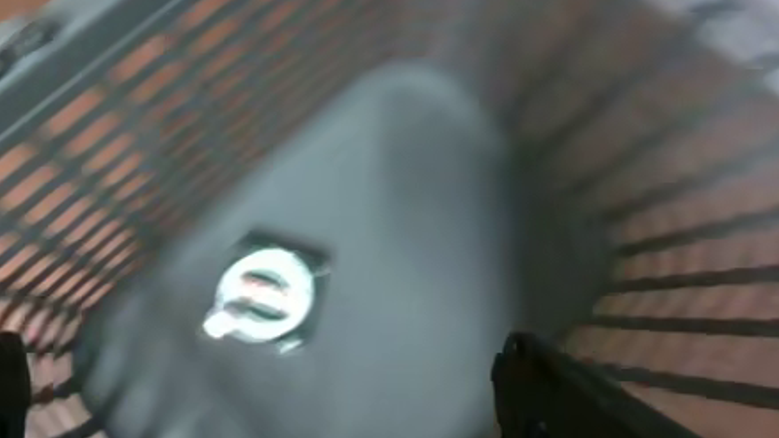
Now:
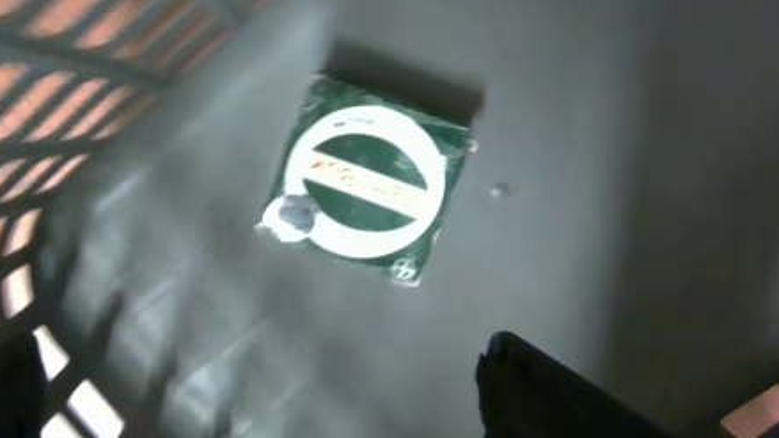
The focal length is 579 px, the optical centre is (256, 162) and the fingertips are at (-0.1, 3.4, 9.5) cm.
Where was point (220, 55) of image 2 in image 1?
[186, 230]
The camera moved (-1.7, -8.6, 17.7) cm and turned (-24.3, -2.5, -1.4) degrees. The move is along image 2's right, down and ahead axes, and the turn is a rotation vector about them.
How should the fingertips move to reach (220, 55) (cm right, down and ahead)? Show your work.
In image 1: (186, 230)
Lens distortion: small
Corrected for the turn = (186, 230) rotated by (24.3, 2.5, 1.4) degrees = (211, -23)
Disparity in y = -23 - 55 = -78 px
Pixels from centre = -23 - 162 = -185 px
Depth = (focal length * move down - pixels from centre * move ahead) / disparity = (579 * (-8.6) - (-185) * 17.7) / (-78) = (-4979.4 - (-3274.5)) / (-78) = -1704.9 / (-78) = 21.9 cm
Right of the camera = (x - centre x) * depth / focal length = (220 - 256) * 21.9 / 579 = -1.4 cm
Down from the camera = (y - centre y) * depth / focal length = (55 - 162) * 21.9 / 579 = -4.0 cm
Offset = (right, down, depth) - fingertips = (-1.4, -4.0, 21.9) - (-0.1, 3.4, 9.5) = (-1.3, -7.4, 12.4) cm
Between the fingers? no
